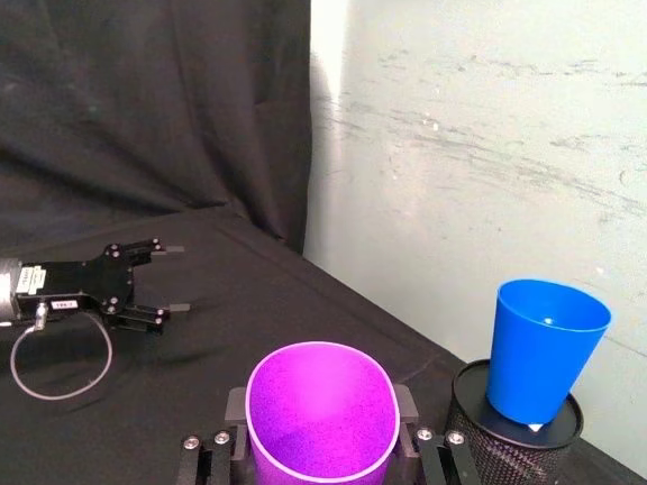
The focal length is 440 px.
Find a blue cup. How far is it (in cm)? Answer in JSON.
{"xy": [532, 349], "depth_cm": 26.0}
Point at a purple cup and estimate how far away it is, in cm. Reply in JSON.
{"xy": [321, 403], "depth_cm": 17.1}
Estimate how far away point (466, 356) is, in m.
0.842
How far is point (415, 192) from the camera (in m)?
0.857
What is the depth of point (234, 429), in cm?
14.6
